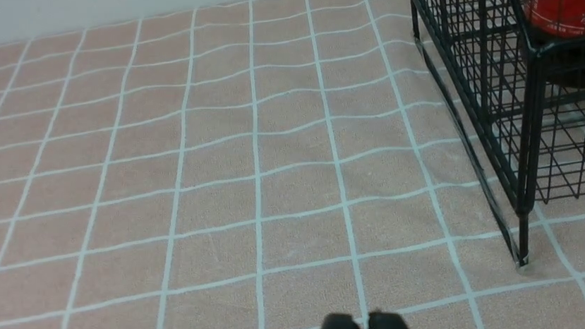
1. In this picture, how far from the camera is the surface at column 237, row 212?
36.8 centimetres
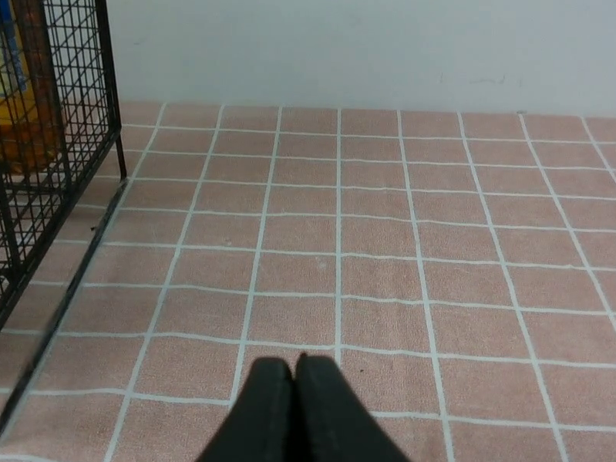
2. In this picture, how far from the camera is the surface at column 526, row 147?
58.5 centimetres
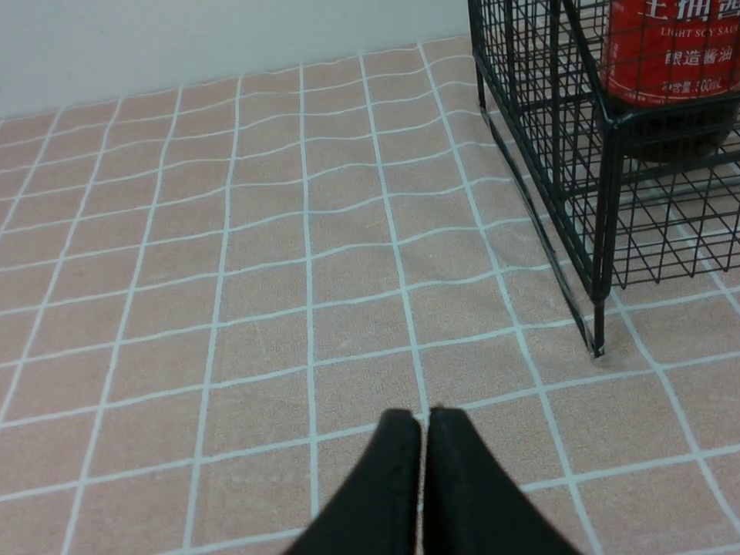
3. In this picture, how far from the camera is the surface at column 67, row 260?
42.2 centimetres
